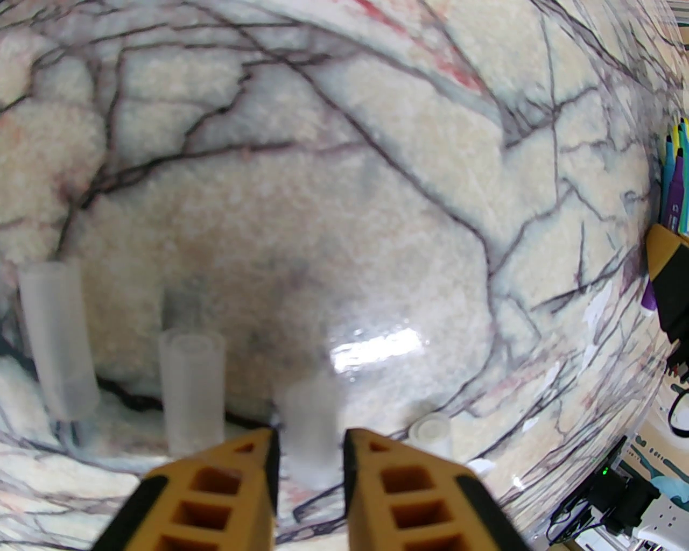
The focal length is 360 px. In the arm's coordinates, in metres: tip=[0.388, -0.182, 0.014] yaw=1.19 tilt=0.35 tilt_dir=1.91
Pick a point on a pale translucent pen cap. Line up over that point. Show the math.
Pale translucent pen cap: pixel (49, 285)
Going straight down, the gripper lands at: (291, 425)
Offset right in the image ≈ -0.058 m
Offset up in the image ≈ 0.046 m
Image right, in the arm's axes = (cos(yaw), sin(yaw)) = (cos(1.19), sin(1.19)) = (0.372, 0.928)
Image up, in the arm's axes = (-sin(yaw), cos(yaw)) = (-0.928, 0.372)
Move = offset right × image right + offset up × image up = -0.058 × (0.372, 0.928) + 0.046 × (-0.928, 0.372) = (-0.064, -0.037) m
Target = tip + move = (0.388, -0.182) + (-0.064, -0.037) = (0.324, -0.219) m
Length of the move = √((-0.064)² + (-0.037)²) = 0.074 m
Lined up before the move (within 0.02 m)? 0.074 ≥ 0.02, so no
